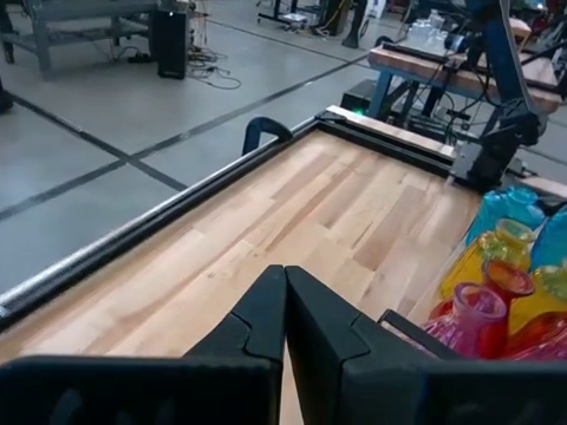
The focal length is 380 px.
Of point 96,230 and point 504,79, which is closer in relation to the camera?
point 504,79

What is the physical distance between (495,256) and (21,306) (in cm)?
48.6

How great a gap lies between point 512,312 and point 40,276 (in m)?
0.495

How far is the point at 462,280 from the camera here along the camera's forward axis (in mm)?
425

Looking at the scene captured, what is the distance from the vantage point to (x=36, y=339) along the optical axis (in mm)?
362

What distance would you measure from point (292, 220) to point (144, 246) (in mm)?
229

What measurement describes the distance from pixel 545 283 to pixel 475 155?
45.1 cm

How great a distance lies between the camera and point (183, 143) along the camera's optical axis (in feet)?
8.364

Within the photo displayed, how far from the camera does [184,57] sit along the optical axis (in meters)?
3.421

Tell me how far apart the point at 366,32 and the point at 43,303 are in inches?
254.98

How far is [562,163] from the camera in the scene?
3.145 metres

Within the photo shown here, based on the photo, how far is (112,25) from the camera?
3.508m

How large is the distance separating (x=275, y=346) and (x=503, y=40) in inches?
31.73

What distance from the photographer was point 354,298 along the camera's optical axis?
49.6 cm

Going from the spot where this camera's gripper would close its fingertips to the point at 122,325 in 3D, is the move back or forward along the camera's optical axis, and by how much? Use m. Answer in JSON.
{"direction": "forward", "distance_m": 0.286}

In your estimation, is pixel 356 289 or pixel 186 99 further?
pixel 186 99

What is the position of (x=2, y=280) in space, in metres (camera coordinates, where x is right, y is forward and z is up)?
(-1.102, 1.402, -0.267)

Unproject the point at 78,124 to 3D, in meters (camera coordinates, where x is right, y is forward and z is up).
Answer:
(-1.402, 2.499, 0.602)

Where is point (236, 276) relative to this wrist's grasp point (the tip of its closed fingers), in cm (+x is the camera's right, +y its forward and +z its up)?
(-6.2, 37.7, -6.2)

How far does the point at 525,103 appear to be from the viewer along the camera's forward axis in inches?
27.94

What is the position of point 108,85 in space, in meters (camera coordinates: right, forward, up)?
(-1.488, 3.120, 1.076)

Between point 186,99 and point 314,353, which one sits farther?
point 186,99

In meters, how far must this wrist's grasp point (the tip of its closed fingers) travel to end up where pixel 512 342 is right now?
0.356

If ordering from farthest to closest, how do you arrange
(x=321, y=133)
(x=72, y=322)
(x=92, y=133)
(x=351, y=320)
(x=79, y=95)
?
1. (x=79, y=95)
2. (x=92, y=133)
3. (x=321, y=133)
4. (x=72, y=322)
5. (x=351, y=320)

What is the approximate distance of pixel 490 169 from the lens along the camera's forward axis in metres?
0.778

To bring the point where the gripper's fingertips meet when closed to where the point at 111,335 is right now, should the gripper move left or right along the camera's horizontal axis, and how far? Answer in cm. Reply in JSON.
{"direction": "left", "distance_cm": 18.1}

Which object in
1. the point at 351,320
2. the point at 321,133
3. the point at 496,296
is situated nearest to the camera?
the point at 351,320
